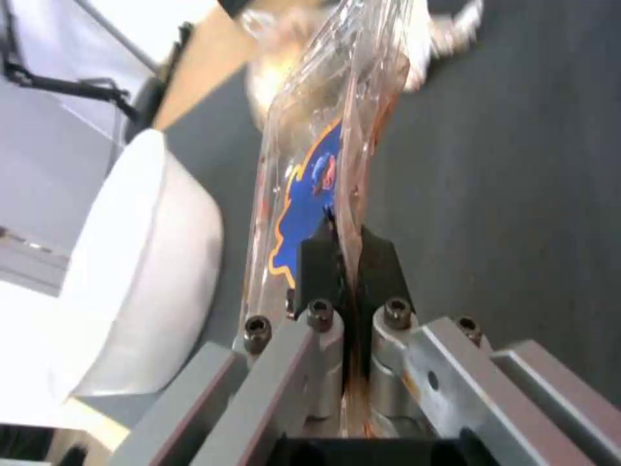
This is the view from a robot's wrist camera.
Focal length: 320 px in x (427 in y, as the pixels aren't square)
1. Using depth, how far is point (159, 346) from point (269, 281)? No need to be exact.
about 20cm
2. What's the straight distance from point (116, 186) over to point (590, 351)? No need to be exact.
about 47cm
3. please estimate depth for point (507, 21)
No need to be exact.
about 21cm
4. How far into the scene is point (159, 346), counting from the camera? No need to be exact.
about 30cm
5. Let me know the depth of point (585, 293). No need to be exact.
about 14cm
